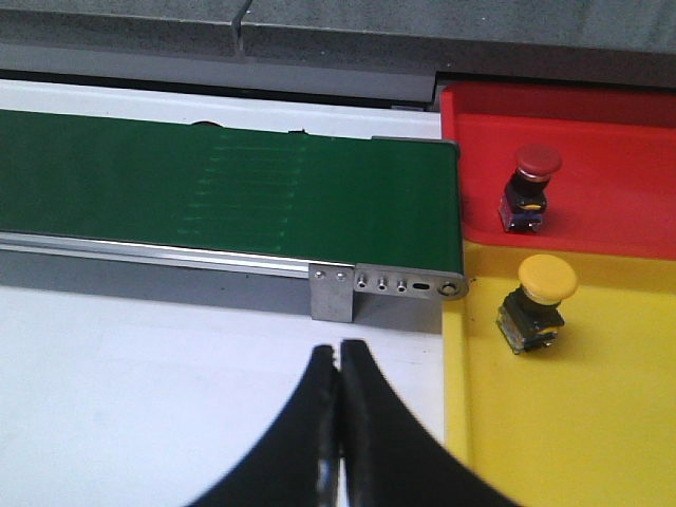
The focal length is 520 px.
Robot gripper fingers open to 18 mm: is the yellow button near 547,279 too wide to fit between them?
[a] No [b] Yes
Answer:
b
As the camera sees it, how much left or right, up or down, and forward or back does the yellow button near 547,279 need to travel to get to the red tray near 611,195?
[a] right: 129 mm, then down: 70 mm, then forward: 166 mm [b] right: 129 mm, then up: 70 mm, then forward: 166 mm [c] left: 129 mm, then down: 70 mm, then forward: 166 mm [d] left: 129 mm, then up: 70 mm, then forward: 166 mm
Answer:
b
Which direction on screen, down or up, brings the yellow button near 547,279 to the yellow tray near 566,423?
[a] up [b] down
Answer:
b
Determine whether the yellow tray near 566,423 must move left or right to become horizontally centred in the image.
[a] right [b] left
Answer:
b
